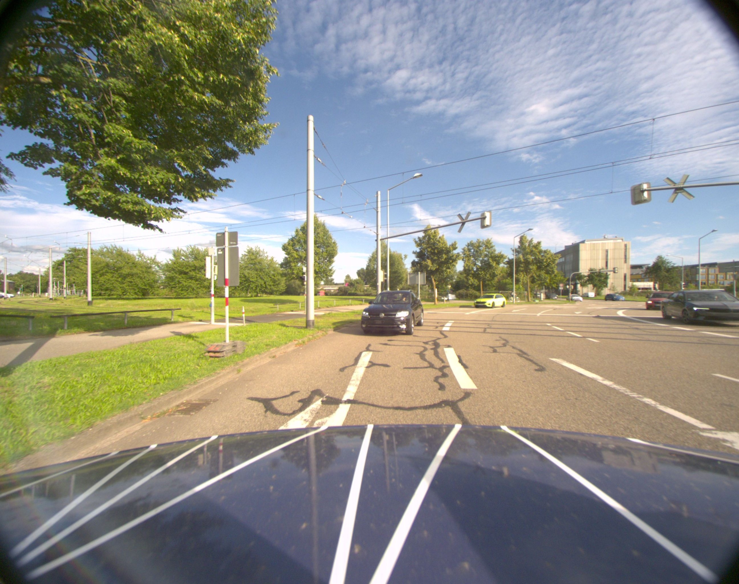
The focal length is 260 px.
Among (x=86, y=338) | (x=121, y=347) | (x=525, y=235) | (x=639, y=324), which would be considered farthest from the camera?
(x=525, y=235)

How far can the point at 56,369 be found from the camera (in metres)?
5.51

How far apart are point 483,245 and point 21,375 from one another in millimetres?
39464

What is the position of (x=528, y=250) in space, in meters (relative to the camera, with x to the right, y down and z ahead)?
(23.25, -6.50, 38.34)

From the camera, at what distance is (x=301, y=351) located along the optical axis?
24.6ft

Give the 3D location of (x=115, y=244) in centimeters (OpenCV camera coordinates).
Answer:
(-3910, -763, 3967)

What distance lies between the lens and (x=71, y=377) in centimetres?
502

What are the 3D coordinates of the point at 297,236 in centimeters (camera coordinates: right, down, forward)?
(-732, -586, 2596)

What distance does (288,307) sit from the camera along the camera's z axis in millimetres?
24502

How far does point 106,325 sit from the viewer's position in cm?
1224

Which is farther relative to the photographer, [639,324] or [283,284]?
[283,284]

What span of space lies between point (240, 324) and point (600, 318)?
20.7 meters

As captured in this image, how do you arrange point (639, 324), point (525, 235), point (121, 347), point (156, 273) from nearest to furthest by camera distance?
point (121, 347) < point (639, 324) < point (525, 235) < point (156, 273)

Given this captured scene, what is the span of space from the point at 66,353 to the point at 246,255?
43.3 m

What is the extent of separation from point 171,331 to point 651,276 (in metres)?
94.7

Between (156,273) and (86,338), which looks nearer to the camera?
(86,338)

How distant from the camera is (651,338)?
28.6ft

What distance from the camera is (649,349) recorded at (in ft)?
23.3

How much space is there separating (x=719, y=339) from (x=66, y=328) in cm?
2403

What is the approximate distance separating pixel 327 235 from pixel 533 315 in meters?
19.7

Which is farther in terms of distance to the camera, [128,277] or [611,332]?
[128,277]

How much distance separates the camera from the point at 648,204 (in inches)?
479

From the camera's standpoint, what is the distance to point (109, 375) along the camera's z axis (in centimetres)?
499
